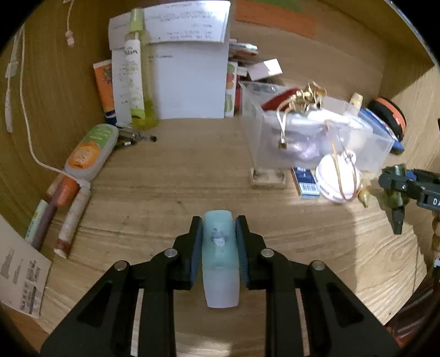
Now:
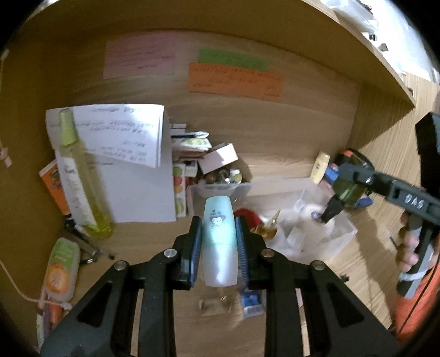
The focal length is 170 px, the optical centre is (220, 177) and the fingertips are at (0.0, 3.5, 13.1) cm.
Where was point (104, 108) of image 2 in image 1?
[176, 4]
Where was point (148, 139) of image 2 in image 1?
[216, 22]
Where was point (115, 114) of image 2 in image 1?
[187, 7]
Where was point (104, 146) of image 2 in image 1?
[171, 32]
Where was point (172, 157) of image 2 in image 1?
[228, 52]
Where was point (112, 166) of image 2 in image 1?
[170, 58]
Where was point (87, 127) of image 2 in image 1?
[157, 19]
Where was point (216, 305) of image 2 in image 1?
[269, 174]
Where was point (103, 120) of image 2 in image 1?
[174, 12]
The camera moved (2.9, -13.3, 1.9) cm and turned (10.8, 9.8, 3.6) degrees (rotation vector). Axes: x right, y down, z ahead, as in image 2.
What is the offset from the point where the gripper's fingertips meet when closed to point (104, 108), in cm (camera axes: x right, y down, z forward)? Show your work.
Match in image 1: (176, 4)
Lens distortion: too large to triangulate
Depth by eye ≈ 14.6 cm
Right of the camera ≈ -13.0 cm
Down from the camera ≈ -7.9 cm
Offset = (right, down, depth) − fingertips = (-13.0, -7.9, 14.6) − (0.0, 3.5, 13.1) = (-13.0, -11.4, 1.5) cm
Between the fingers? no
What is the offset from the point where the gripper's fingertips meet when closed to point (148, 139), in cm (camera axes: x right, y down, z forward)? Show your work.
Match in image 1: (216, 22)
Lens distortion: too large to triangulate
Depth by eye ≈ 16.6 cm
Right of the camera ≈ -7.6 cm
Down from the camera ≈ -4.1 cm
Offset = (right, down, depth) − fingertips = (-7.6, -4.1, 16.6) − (0.0, 3.5, 13.1) = (-7.6, -7.6, 3.5) cm
Between the fingers? no
